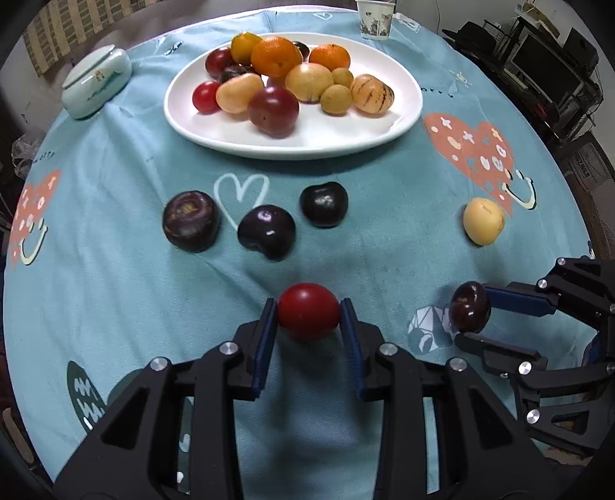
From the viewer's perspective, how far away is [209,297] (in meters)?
0.14

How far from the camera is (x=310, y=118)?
0.19 metres

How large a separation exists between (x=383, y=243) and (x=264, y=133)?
0.13 m

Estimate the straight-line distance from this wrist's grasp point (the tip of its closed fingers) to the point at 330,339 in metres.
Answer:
0.03

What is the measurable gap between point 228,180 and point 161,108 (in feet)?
0.50

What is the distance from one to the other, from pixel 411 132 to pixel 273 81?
0.15m

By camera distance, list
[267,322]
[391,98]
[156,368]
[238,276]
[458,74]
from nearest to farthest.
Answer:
[156,368], [267,322], [238,276], [391,98], [458,74]

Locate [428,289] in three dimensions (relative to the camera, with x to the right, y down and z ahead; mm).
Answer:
(84, 32, 146)

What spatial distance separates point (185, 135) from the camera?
14.0 cm

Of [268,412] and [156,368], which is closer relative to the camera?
[156,368]

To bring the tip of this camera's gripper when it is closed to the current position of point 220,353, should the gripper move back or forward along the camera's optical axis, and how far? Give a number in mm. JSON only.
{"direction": "back", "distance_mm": 57}

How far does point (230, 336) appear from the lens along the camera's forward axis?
128mm

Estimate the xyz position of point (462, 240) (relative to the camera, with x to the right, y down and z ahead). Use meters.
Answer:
(0.125, -0.002, 0.160)

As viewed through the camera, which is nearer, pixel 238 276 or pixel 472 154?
pixel 238 276

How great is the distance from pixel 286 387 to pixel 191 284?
3.42 inches

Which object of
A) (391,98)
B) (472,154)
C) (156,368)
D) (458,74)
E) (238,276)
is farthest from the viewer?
(458,74)

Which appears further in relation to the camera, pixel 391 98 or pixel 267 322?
pixel 391 98

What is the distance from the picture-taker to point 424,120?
207 mm

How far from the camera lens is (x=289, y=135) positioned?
177mm

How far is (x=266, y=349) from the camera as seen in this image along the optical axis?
8.6 centimetres

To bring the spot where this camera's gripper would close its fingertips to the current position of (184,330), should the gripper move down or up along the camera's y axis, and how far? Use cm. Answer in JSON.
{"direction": "down", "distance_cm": 2.0}

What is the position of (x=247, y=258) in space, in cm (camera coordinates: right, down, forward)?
(-3.8, 0.9, 14.7)

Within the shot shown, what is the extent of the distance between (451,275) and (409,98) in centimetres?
16.9

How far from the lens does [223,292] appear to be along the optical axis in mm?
138

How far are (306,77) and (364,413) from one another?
0.26m

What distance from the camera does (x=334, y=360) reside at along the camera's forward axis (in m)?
0.13

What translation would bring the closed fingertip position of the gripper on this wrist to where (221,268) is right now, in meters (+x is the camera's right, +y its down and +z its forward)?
(-0.054, -0.019, 0.012)
